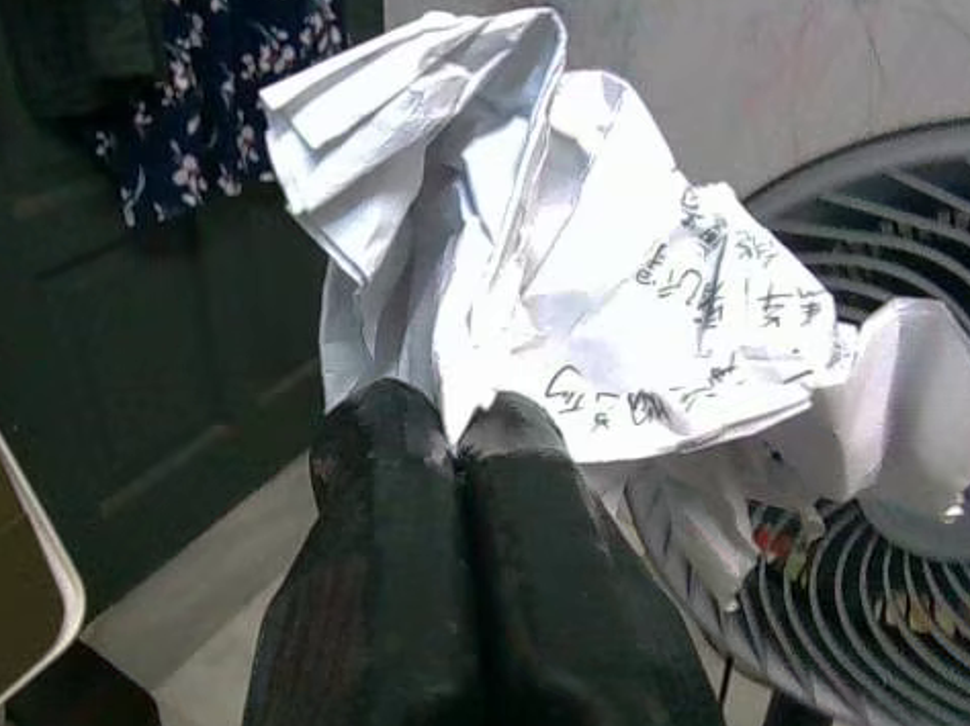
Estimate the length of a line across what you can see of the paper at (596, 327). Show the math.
True size ≈ 10.8 cm
Edges: (277, 84), (819, 496)
Apparent size = √((819 − 277)² + (496 − 84)²) = 681 px
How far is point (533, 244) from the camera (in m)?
0.12
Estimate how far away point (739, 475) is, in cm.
14.6
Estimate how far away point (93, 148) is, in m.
0.91
